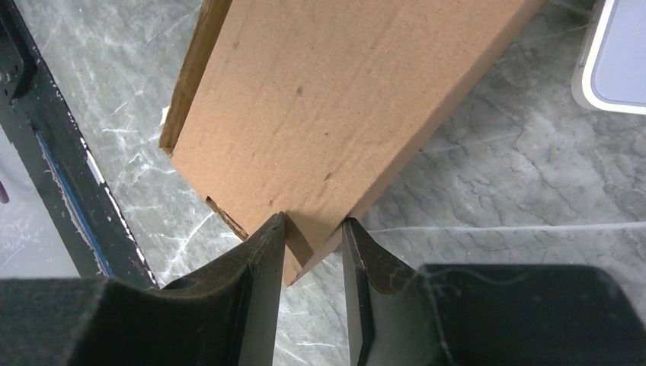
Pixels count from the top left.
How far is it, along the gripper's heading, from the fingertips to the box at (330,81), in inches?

Approximately 1.0 in.

